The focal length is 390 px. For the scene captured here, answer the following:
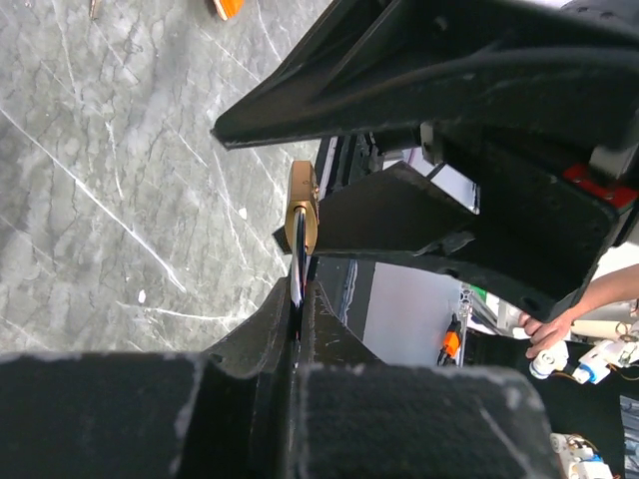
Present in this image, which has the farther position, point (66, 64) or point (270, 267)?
point (270, 267)

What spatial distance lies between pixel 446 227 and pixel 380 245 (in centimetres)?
2.9

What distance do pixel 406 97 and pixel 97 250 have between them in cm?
20.3

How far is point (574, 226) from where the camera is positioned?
0.13 metres

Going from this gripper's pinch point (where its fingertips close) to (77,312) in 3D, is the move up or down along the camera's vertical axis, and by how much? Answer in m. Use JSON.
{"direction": "down", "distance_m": 0.023}

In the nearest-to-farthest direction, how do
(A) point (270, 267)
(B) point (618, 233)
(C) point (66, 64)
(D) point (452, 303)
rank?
(B) point (618, 233) → (C) point (66, 64) → (A) point (270, 267) → (D) point (452, 303)

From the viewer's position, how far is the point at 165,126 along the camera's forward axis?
26.6 centimetres

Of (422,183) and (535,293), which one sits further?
(422,183)

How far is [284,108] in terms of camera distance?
124mm

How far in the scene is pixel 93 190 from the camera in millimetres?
228

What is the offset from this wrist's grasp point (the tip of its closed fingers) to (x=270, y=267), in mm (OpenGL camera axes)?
(-37, -6, -201)

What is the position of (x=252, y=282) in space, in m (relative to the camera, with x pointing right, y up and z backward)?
(-0.056, -0.035, -0.333)

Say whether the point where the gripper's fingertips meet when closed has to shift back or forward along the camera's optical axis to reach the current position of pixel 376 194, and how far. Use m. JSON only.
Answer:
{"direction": "forward", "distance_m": 0.038}

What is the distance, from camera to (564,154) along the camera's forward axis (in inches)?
5.02

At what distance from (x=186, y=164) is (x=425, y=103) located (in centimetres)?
21.5

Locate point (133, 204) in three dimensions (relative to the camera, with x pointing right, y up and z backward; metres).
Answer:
(-0.118, 0.024, -0.248)

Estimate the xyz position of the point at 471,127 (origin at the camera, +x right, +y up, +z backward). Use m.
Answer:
(0.058, 0.043, -0.146)

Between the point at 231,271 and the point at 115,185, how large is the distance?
0.11m

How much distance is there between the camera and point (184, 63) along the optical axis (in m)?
0.28

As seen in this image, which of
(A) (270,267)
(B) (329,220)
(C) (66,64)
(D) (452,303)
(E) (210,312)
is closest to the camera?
(B) (329,220)

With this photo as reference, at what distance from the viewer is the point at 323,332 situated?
0.09m

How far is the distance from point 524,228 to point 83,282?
229 mm

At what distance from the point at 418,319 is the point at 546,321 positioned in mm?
485

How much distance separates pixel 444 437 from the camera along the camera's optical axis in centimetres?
3.1

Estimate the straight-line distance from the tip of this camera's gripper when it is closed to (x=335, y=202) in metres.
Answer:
0.06

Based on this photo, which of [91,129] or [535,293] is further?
[91,129]

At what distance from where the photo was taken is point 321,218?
0.19 meters
